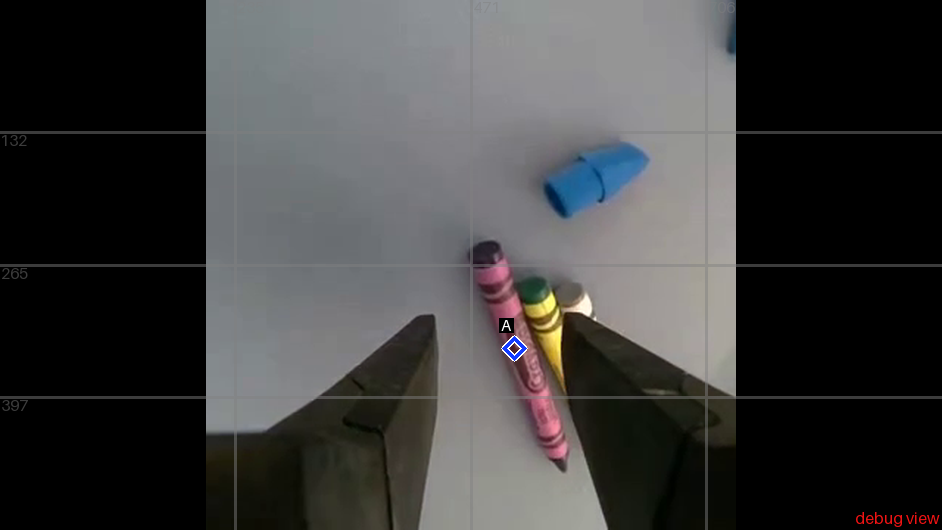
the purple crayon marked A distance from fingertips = 1 inch
